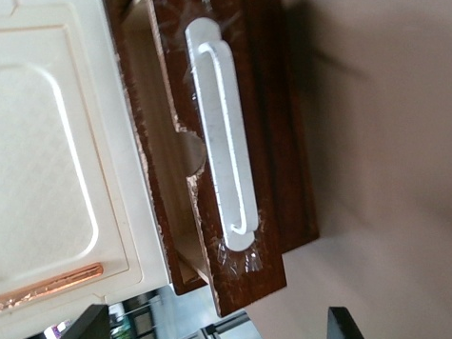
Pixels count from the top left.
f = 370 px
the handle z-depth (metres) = 0.32
